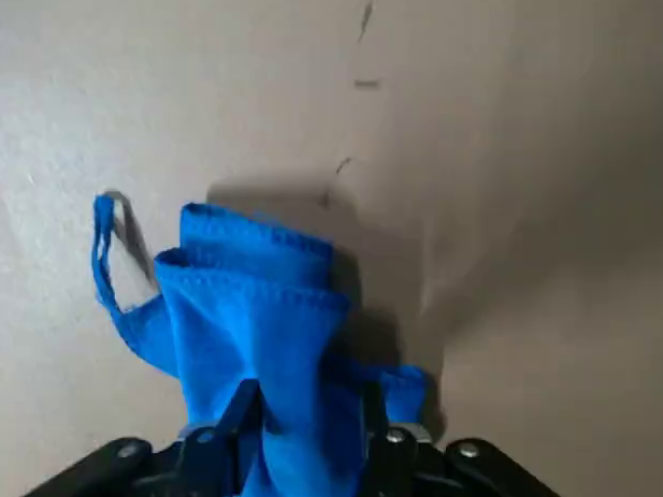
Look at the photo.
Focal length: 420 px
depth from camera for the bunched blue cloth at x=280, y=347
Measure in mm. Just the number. 135
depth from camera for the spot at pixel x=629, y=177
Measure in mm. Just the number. 143
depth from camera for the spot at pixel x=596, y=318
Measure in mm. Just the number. 166
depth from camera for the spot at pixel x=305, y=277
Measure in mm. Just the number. 136
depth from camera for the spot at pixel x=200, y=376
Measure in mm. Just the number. 152
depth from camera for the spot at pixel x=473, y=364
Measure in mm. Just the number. 178
